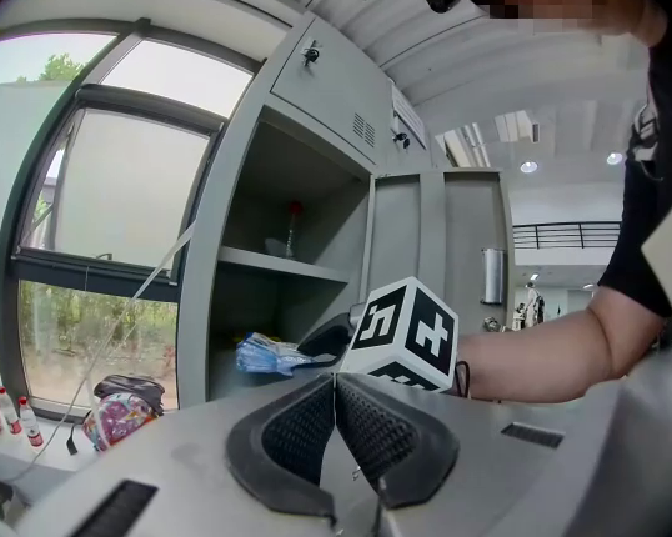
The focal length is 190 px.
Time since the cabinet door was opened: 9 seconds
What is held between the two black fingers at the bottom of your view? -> Nothing appears to be held there, as the two black fingers look closed with nothing between them.
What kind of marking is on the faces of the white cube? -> The cube's faces have black square markers with white shapes inside them.
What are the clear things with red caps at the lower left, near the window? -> They are plastic bottles with red caps and red labels.
From the camera's viewpoint, is the locker near (209, 274) closer in than the spot at pixel (279, 167)? -> yes
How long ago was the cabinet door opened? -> The cabinet door was opened 9 seconds ago.
